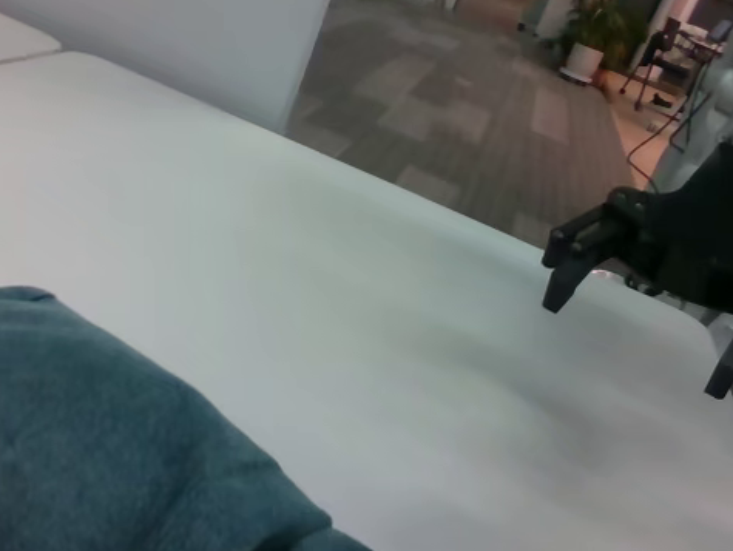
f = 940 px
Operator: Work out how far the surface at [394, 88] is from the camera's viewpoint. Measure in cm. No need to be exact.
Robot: About 428 centimetres.
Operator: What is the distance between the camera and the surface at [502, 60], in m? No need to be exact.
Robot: The depth is 5.94 metres.
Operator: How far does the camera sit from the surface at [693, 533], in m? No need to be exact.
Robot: Roughly 0.47 metres.
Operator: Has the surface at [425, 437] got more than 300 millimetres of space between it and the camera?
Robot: Yes
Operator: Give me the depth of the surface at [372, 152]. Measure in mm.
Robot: About 3323 millimetres.
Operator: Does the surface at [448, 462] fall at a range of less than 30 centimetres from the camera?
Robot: No
